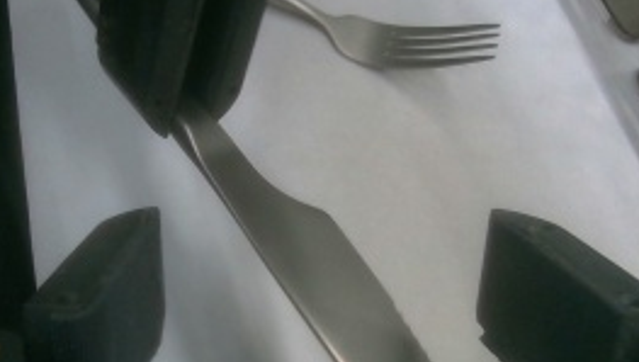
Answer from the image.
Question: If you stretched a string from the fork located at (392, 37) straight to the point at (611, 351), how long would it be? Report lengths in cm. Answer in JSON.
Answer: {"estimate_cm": 17.2}

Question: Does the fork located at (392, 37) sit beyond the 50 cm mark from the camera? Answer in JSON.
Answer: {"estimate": false}

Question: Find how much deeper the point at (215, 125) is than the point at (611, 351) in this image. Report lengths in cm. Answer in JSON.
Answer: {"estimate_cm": 5.8}

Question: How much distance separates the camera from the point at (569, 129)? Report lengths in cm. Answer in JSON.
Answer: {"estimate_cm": 23.4}

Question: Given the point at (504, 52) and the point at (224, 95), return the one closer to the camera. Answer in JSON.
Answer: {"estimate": "point at (224, 95)"}

